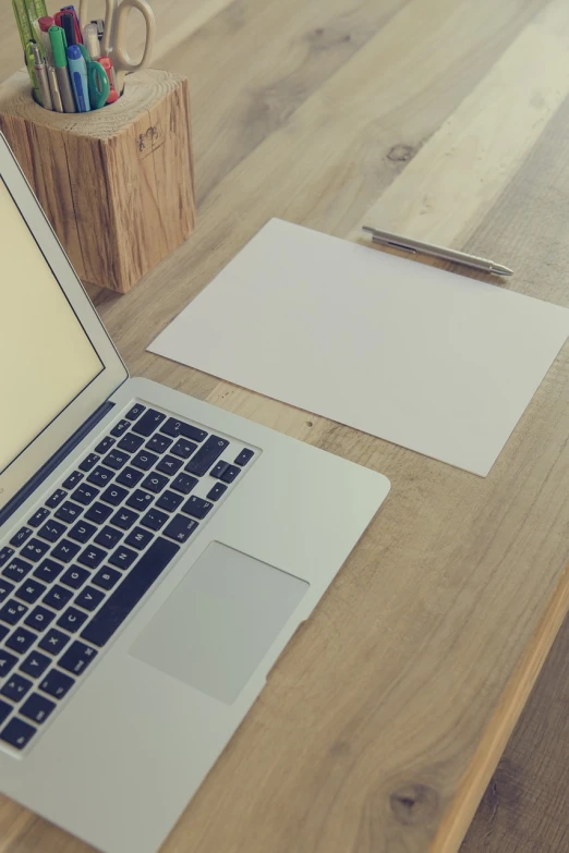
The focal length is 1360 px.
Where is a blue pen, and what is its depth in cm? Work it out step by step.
Position in the image: (79, 77)
Endpoints: (73, 45), (85, 111)
Apparent size = sqrt((85 - 73)^2 + (111 - 45)^2) = 67 px
Actual size: about 5.2 cm
Distance = focal length * actual size / apparent size = 1360 * 5.2 / 67 = 105.6 cm
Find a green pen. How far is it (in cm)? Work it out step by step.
Position in the image: (62, 66)
Endpoints: (55, 26), (70, 111)
Apparent size = sqrt((70 - 55)^2 + (111 - 26)^2) = 86 px
Actual size: about 6.6 cm
Distance = focal length * actual size / apparent size = 1360 * 6.6 / 86 = 104.4 cm
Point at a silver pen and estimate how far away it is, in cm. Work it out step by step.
Position in the image: (436, 252)
Endpoints: (363, 229), (511, 272)
Apparent size = sqrt((511 - 363)^2 + (272 - 229)^2) = 154 px
Actual size: about 13.3 cm
Distance = focal length * actual size / apparent size = 1360 * 13.3 / 154 = 117.5 cm
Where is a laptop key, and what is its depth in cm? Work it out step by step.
Position in the image: (130, 592)
Endpoints: (88, 642), (170, 541)
Apparent size = sqrt((170 - 88)^2 + (642 - 541)^2) = 130 px
Actual size: about 8.6 cm
Distance = focal length * actual size / apparent size = 1360 * 8.6 / 130 = 90.0 cm
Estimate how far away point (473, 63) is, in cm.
141.0
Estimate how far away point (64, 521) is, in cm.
92.8
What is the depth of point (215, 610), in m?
0.902
